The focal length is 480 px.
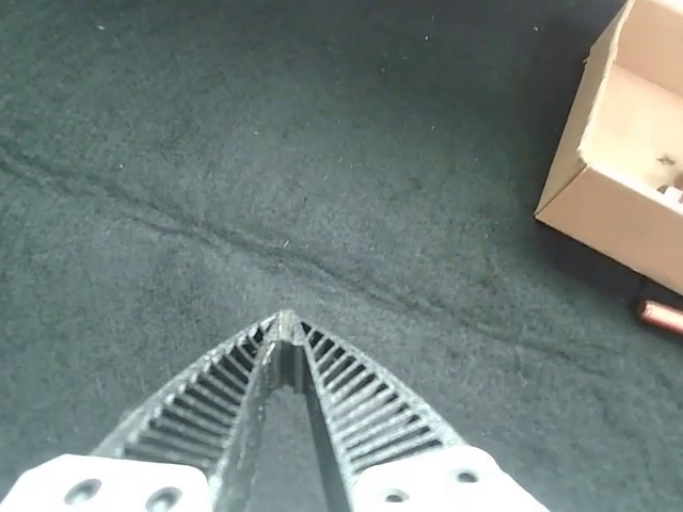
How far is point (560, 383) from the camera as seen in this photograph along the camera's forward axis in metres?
0.17

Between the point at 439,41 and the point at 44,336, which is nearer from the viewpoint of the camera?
the point at 44,336

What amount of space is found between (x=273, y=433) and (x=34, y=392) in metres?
0.07

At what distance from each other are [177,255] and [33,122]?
80 millimetres

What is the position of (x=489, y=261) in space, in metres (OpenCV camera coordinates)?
(0.060, 0.002, 0.193)

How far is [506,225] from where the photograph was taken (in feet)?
0.67

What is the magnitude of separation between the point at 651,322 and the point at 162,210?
0.636 feet

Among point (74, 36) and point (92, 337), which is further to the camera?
point (74, 36)

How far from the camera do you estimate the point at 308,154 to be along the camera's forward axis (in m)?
0.20

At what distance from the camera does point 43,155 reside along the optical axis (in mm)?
179

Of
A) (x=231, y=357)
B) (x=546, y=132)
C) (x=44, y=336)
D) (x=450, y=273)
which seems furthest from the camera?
(x=546, y=132)

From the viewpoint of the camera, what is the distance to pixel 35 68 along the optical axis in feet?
0.65

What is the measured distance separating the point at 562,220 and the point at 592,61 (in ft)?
0.34

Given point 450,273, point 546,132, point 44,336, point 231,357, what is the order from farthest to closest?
1. point 546,132
2. point 450,273
3. point 44,336
4. point 231,357

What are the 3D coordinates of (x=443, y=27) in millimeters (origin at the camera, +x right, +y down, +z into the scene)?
(55, -123, 258)

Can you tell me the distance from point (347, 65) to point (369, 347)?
5.46 inches

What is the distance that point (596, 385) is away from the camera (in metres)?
0.17

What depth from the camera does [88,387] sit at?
5.73 inches

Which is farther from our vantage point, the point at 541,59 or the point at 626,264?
the point at 541,59

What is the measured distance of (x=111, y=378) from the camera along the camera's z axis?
0.485ft

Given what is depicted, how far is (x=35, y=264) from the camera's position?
160mm

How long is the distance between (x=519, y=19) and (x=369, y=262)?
0.19 m

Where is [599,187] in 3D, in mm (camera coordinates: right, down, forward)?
(96, -26, 179)
